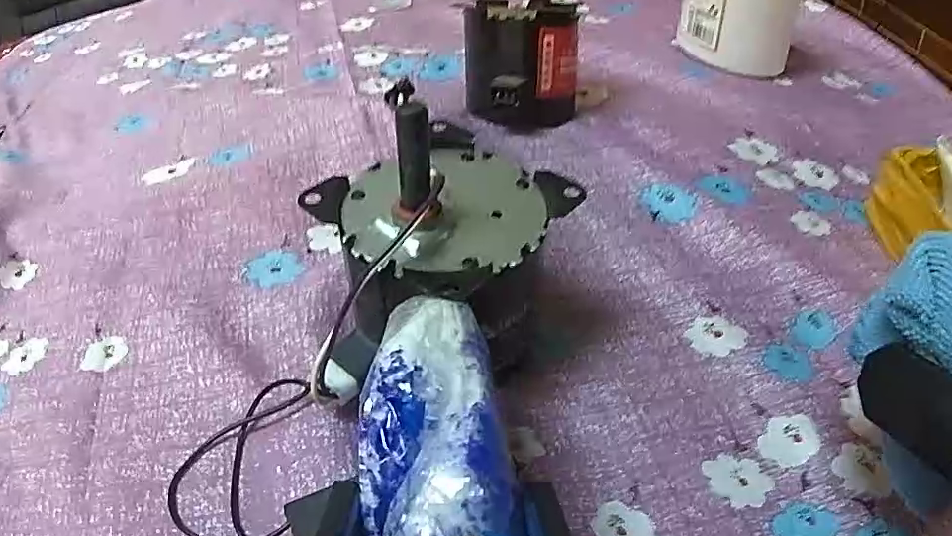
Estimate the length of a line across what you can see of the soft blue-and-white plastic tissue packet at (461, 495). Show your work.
Real span ≈ 2.7 cm
Opposite edges: (366, 517), (518, 483)
Span in the image = √((518 − 366)² + (517 − 483)²) = 156 px
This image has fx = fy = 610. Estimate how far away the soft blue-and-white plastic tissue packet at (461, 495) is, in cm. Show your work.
Depth = focal length × real span / span in the image = 610 × 2.7 / 156 = 10.6 cm
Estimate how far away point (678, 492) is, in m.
0.159
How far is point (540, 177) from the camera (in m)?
0.167
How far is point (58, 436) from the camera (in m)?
0.172
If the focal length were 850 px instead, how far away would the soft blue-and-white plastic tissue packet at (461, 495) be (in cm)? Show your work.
Depth = focal length × real span / span in the image = 850 × 2.7 / 156 = 14.7 cm
